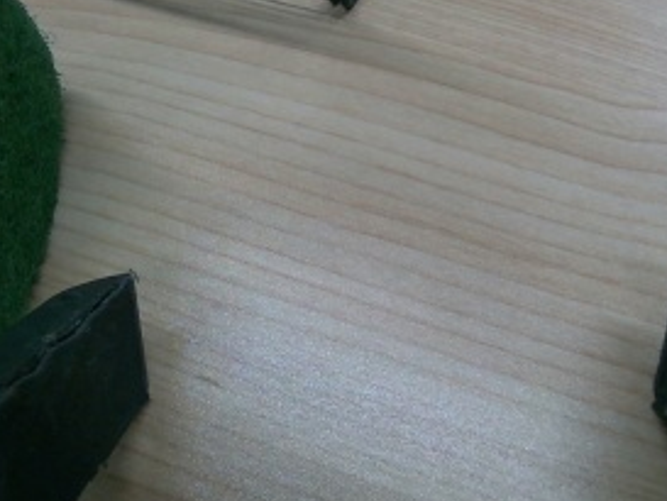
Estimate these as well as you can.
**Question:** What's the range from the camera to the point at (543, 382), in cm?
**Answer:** ~9.5 cm

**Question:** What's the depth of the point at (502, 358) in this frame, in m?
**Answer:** ~0.098 m

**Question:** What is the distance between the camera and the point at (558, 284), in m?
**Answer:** ~0.104 m

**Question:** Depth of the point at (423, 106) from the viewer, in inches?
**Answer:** ~4.9 in

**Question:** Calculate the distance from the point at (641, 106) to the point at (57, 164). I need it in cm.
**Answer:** ~13.4 cm

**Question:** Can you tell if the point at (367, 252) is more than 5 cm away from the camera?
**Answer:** yep

